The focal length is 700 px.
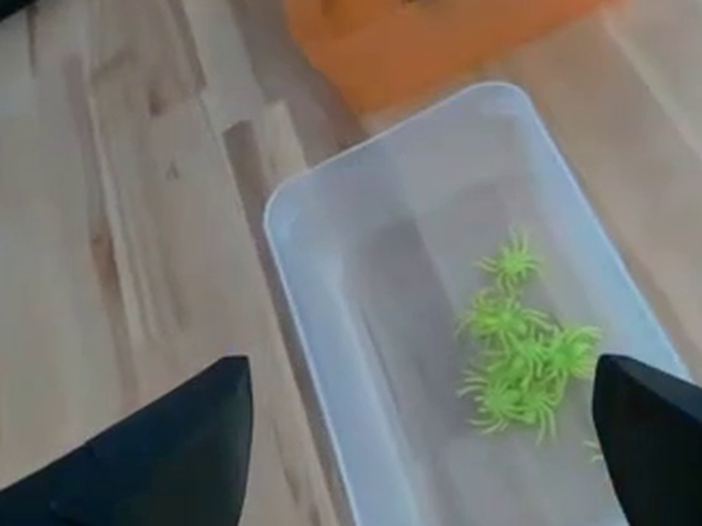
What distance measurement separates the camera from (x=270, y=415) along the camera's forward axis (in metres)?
0.350

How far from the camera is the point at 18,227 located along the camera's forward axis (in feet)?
1.537

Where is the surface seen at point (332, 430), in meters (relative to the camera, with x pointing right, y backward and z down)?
(-0.007, -0.282, 0.068)

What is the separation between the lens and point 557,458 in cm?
29.4

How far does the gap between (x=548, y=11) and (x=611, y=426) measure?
0.315 m

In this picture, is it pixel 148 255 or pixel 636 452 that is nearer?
pixel 636 452

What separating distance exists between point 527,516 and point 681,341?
0.327ft

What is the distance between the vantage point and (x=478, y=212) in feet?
1.151

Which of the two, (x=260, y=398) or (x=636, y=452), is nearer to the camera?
(x=636, y=452)

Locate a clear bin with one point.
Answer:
(399, 308)

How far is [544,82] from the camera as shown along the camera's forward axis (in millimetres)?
368

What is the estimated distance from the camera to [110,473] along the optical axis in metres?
0.068

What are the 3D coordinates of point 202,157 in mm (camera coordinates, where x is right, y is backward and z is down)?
(-92, -434, -66)

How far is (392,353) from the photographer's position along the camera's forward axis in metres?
0.339

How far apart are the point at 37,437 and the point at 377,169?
9.73 inches

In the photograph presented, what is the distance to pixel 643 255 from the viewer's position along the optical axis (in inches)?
12.35

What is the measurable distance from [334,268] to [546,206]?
4.43 inches

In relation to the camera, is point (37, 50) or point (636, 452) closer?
point (636, 452)
